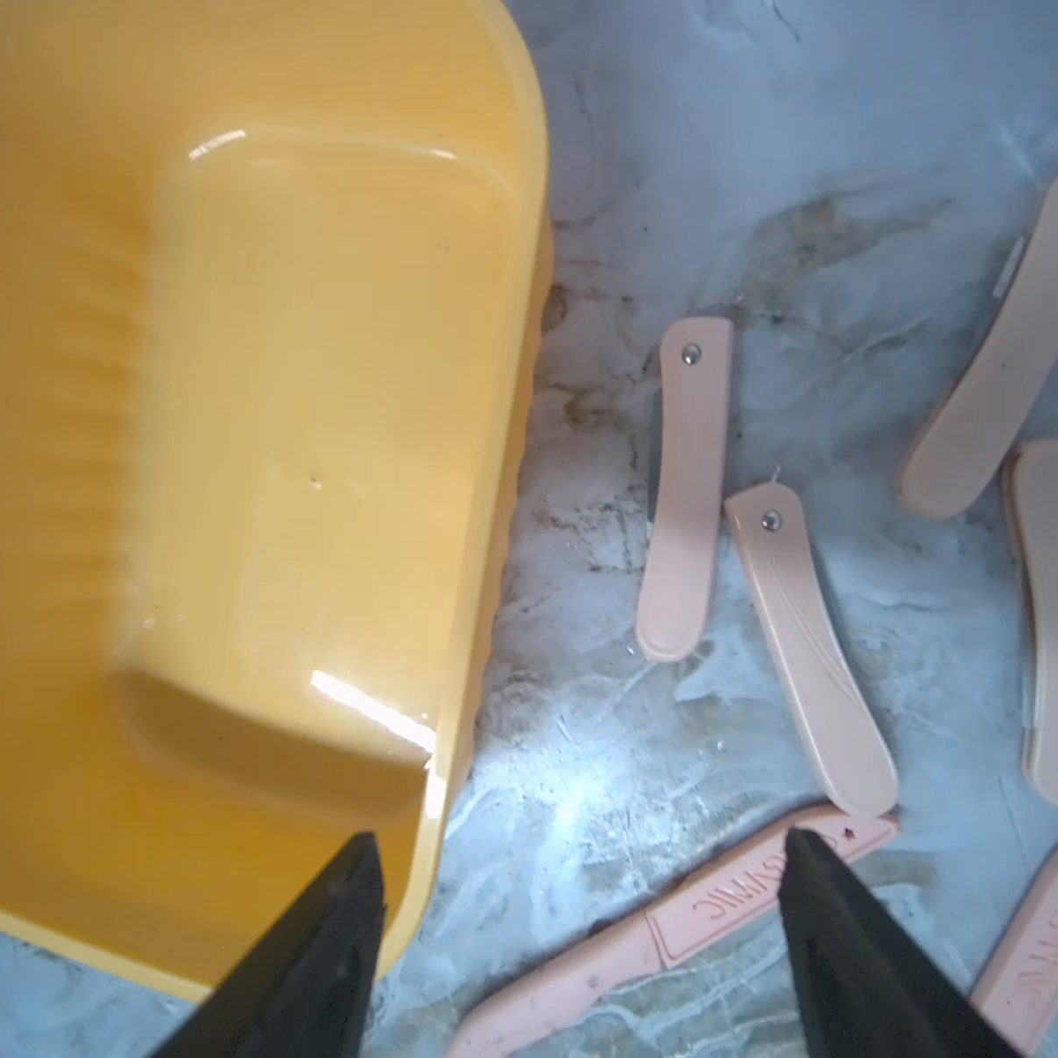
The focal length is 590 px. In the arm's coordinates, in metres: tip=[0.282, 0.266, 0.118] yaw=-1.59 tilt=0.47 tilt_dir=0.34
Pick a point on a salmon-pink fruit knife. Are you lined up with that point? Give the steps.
Salmon-pink fruit knife: pixel (730, 890)
Where the gripper would land: (644, 681)
Offset right in the image ≈ 0.028 m
Offset up in the image ≈ -0.061 m
Image right, in the arm's axes = (cos(yaw), sin(yaw)) = (cos(-1.59), sin(-1.59)) = (-0.019, -1.000)
Image up, in the arm's axes = (-sin(yaw), cos(yaw)) = (1.000, -0.019)
Move = offset right * image right + offset up * image up = 0.028 * (-0.019, -1.000) + (-0.061) * (1.000, -0.019) = (-0.062, -0.027) m
New position = tip + move = (0.282, 0.266) + (-0.062, -0.027) = (0.220, 0.239) m
Length of the move = sqrt((-0.062)^2 + (-0.027)^2) = 0.068 m
Lined up (within 0.02 m)? 0.068 >= 0.02, so no
